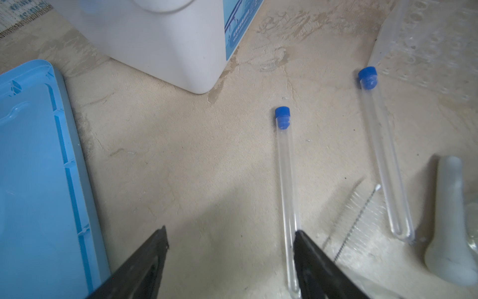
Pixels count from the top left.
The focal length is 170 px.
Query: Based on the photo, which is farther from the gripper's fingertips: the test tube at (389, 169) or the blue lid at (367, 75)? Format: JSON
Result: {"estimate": "blue lid"}
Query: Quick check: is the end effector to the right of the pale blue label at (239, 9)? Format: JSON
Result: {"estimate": false}
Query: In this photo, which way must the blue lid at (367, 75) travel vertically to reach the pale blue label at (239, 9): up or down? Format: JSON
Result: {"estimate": "up"}
